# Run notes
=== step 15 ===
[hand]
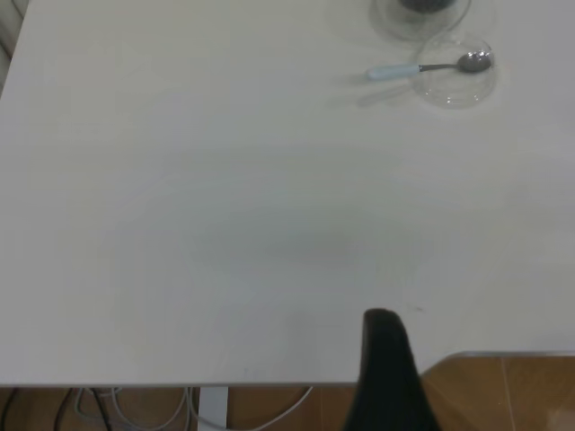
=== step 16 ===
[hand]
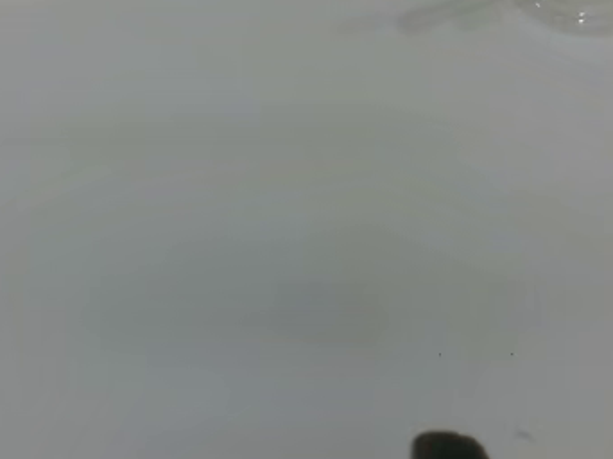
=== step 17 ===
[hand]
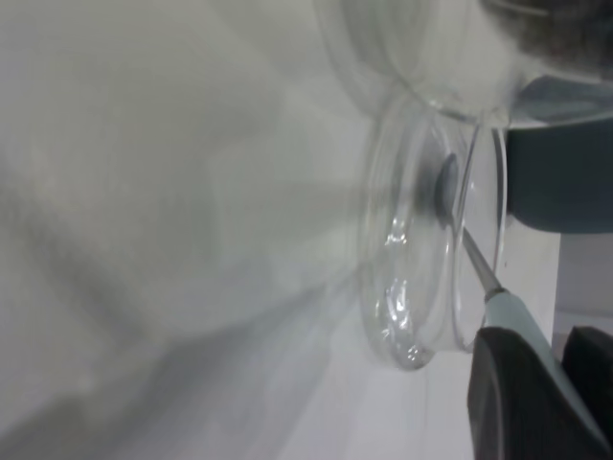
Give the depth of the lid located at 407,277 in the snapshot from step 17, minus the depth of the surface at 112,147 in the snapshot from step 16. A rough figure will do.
-13 inches
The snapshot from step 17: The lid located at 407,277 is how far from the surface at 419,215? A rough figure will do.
roughly 1 inch
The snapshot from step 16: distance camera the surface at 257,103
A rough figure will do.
roughly 21 inches
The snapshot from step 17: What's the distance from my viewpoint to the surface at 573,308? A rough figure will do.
roughly 64 inches
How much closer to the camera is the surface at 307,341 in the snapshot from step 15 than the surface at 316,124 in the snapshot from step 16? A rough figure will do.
3 inches
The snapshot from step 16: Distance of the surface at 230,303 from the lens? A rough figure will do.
roughly 19 inches
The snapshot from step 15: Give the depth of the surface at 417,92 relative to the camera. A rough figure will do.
roughly 22 inches
